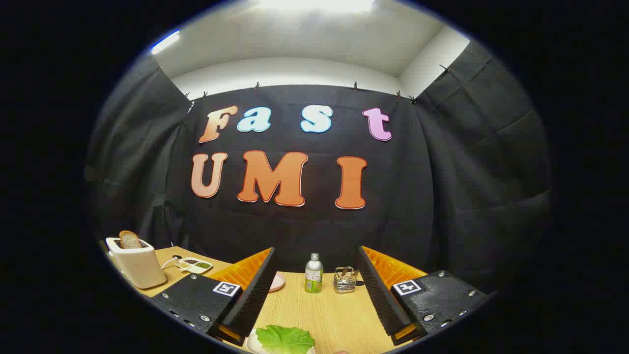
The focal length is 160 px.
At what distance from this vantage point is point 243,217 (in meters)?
0.795

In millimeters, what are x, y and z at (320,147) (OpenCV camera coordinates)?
(9, -230, 891)

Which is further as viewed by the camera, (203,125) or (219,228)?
(203,125)

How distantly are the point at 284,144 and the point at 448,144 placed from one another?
1.014 metres

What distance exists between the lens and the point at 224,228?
78.5cm

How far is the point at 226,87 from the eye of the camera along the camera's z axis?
1.067 m

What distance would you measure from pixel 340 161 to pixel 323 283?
27.45 inches

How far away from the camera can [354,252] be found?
756 millimetres

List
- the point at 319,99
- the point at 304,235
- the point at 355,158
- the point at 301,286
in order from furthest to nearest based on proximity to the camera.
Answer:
the point at 319,99 > the point at 355,158 > the point at 304,235 > the point at 301,286

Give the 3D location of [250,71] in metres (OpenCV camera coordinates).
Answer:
(-0.686, -1.288, 1.115)

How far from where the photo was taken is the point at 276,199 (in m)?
0.811

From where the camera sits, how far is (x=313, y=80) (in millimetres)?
1115

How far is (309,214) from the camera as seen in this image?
80.0 centimetres

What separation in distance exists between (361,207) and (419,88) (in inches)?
61.19

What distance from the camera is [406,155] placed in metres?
0.898

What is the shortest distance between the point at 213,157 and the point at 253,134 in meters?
0.313

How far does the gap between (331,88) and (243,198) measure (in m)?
1.088

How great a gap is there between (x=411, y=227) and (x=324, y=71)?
5.307ft

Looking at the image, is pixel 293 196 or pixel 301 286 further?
pixel 293 196

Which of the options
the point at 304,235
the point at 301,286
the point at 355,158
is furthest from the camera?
the point at 355,158

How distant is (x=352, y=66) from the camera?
1256 mm

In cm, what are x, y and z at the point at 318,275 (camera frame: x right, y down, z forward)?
(-0.1, 34.4, 44.8)

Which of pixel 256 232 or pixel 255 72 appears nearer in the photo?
pixel 256 232
